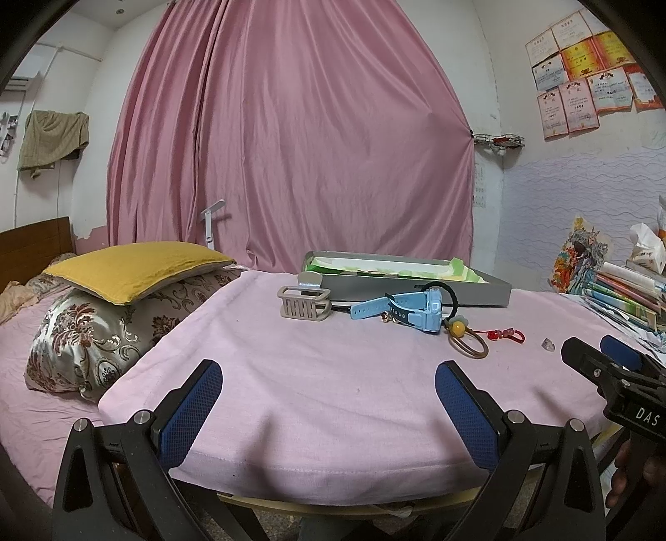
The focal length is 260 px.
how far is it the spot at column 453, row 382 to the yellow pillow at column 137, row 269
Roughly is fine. Approximately 24 inches
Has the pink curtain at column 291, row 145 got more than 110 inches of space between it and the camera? Nope
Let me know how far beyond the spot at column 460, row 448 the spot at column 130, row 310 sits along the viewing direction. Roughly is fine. Approximately 13 inches
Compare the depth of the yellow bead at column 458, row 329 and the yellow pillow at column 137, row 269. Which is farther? The yellow pillow
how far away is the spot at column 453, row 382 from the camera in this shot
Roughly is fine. Approximately 4 inches
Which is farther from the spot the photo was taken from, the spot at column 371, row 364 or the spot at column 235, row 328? The spot at column 235, row 328
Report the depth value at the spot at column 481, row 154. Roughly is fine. Approximately 47 inches
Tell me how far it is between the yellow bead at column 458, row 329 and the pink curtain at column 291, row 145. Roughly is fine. Approximately 52 inches
